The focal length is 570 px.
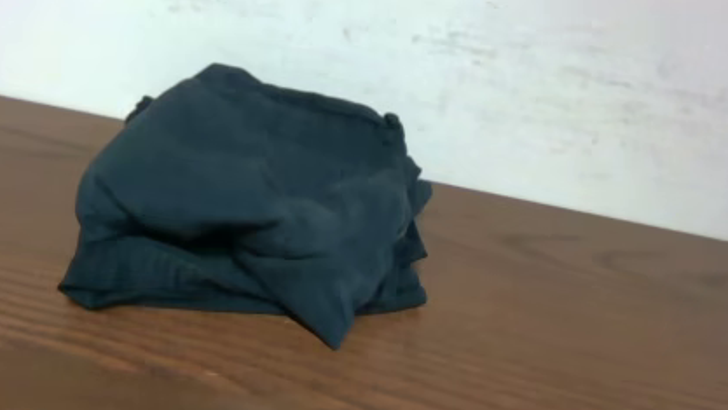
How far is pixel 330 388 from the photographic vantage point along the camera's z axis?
12.79 inches

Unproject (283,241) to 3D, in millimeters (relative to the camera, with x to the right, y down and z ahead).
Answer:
(-49, 23, 342)

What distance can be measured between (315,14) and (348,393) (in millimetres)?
372

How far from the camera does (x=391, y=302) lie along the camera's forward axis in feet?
1.314

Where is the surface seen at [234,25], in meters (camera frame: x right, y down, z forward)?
(-0.127, -0.174, 0.556)

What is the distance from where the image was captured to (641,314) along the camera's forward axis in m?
0.474

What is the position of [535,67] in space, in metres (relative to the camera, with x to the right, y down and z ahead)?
(0.163, -0.131, 0.573)

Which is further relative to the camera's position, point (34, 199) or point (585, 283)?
point (585, 283)

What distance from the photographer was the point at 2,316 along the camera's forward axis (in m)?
0.312

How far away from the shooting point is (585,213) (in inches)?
25.20

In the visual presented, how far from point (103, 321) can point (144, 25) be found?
34.2 centimetres

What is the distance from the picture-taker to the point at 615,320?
460 mm

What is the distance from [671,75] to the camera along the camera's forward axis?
0.576 m

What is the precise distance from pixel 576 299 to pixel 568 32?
0.830 feet

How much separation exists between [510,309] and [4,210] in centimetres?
39.2

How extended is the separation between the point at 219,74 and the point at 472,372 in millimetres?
328

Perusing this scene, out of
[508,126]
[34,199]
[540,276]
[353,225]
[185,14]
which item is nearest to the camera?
[353,225]

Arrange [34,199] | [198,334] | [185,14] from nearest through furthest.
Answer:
1. [198,334]
2. [34,199]
3. [185,14]

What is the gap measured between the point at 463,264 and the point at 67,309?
30.8cm

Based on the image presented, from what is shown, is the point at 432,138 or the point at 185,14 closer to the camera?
the point at 185,14

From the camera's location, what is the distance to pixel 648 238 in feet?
2.031

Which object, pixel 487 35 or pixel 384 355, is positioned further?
pixel 487 35

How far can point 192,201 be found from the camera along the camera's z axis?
1.105 ft
